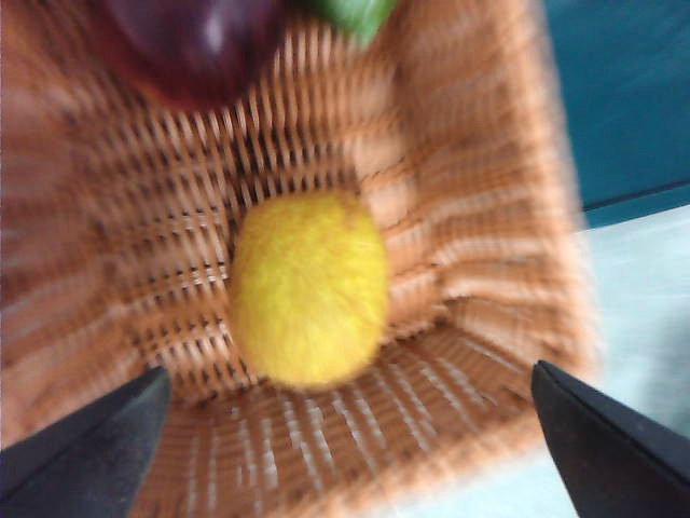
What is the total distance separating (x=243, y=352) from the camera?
0.16m

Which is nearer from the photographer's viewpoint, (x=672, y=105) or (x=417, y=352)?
(x=417, y=352)

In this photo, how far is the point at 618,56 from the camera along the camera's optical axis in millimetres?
224

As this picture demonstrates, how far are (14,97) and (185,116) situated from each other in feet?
0.18

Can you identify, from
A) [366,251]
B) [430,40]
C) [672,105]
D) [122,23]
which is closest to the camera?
[122,23]

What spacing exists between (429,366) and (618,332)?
0.11m

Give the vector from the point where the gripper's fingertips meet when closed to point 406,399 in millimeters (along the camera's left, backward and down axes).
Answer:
(-19, -56, 22)

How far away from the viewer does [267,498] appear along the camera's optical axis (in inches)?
6.05

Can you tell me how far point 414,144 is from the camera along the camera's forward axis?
200 mm

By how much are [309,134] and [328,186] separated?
0.070ft

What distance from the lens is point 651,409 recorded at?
0.25m

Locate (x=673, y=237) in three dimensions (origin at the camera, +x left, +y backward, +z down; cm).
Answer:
(-15.8, -24.2, -1.1)

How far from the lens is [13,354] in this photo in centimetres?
14.1

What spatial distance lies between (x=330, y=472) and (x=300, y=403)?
33mm

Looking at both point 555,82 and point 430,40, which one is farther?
point 555,82

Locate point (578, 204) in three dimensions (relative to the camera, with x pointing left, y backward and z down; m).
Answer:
(-0.104, -0.227, -0.025)

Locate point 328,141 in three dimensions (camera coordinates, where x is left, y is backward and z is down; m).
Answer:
(0.010, -0.195, -0.047)

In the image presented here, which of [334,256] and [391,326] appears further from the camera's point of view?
[391,326]

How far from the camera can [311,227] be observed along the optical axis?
0.500ft

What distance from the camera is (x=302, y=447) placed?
16.8cm

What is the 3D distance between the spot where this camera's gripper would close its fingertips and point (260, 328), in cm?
4.1

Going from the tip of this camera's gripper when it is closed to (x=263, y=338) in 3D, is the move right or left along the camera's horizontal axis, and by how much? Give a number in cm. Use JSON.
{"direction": "left", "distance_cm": 2.9}

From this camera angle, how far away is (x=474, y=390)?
7.05 inches

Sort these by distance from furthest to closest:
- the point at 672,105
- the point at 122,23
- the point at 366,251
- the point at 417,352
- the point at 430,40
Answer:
the point at 672,105 → the point at 417,352 → the point at 430,40 → the point at 366,251 → the point at 122,23

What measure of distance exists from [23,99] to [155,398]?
119mm

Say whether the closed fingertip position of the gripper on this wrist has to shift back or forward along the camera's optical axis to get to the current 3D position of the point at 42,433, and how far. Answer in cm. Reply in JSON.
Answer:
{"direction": "back", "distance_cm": 3.4}
